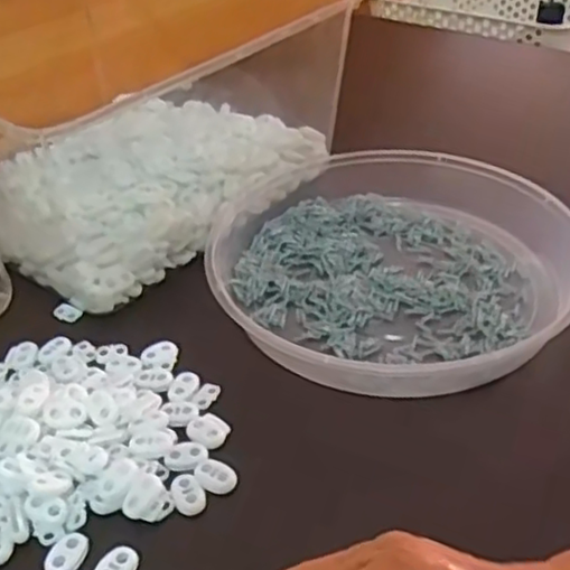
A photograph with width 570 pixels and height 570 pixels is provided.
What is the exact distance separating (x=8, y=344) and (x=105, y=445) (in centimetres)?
11.9

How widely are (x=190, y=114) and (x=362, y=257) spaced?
23.4cm

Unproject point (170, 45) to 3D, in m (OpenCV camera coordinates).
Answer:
(-0.128, -0.269, 0.820)

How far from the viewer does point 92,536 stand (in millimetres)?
347

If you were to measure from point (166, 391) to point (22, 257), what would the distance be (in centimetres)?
16.6

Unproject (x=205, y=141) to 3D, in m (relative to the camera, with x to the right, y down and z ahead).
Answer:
(-0.062, -0.113, 0.575)

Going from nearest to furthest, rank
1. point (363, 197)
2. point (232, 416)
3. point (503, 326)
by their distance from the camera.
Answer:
point (232, 416) < point (503, 326) < point (363, 197)

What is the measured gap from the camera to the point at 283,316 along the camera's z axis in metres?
0.469

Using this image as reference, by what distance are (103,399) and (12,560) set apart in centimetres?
9.1

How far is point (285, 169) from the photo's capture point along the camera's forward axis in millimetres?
567

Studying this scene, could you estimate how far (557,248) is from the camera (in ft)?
1.604

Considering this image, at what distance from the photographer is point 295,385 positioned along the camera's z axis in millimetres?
417

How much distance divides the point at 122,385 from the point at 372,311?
0.160 m

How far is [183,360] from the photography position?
0.441 m

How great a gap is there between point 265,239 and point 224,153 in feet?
0.272

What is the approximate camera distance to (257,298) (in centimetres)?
48.3

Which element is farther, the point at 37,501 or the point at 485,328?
the point at 485,328

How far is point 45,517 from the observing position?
0.350 metres

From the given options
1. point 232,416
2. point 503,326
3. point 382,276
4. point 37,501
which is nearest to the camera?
point 37,501

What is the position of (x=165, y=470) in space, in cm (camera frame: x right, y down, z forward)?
(-6.1, 9.5, 37.7)

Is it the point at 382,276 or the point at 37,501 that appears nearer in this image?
the point at 37,501

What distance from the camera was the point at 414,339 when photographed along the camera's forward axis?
44.6cm

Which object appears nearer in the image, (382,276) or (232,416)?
(232,416)
